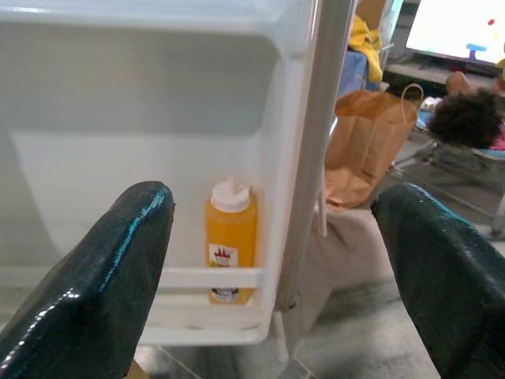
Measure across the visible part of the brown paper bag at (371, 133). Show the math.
Real size ~ 37.6 cm
Opposite edges: (357, 206), (380, 92)
Size in the image = sqrt((380 - 357)**2 + (206 - 92)**2) = 116 px
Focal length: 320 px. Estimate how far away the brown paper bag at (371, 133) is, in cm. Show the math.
Depth = focal length * real size / size in the image = 320 * 37.6 / 116 = 103.7 cm
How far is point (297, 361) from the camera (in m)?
0.65
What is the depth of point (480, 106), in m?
0.88
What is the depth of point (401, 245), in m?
0.09
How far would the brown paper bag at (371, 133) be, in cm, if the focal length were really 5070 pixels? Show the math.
Depth = focal length * real size / size in the image = 5070 * 37.6 / 116 = 1643.4 cm
